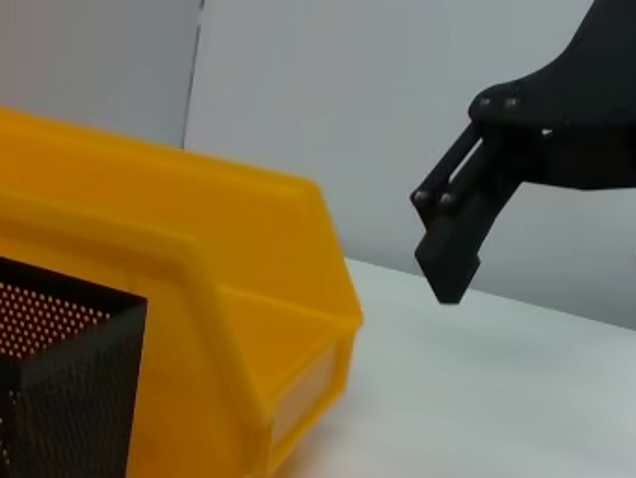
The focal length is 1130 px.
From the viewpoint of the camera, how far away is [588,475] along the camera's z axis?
561 mm

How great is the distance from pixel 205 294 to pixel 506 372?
0.32 m

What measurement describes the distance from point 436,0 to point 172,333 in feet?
1.60

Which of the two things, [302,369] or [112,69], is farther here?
[112,69]

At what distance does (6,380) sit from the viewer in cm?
30.8

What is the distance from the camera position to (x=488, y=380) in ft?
2.17

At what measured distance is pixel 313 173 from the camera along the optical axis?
2.917 ft

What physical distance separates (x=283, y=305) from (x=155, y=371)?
0.12 meters

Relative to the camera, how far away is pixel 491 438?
584 millimetres

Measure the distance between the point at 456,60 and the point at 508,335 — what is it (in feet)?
0.72

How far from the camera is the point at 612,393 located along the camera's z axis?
2.211ft

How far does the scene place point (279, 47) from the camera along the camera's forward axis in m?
0.87

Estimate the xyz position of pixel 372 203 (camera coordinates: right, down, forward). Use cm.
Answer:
(4.3, -2.8, 88.3)

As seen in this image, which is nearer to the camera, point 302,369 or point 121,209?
point 302,369

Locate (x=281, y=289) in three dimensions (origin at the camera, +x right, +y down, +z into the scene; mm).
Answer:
(-17, 24, 543)

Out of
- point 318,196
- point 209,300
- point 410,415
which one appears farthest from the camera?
point 410,415

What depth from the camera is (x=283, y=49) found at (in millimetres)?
872

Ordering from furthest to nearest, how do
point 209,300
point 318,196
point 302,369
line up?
1. point 318,196
2. point 302,369
3. point 209,300

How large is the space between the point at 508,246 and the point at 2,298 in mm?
541

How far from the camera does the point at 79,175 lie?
56.0cm

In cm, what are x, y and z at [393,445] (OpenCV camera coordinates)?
(3.7, 10.1, 55.7)

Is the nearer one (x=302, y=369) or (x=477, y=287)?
(x=302, y=369)

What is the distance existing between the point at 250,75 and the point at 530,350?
0.32 m
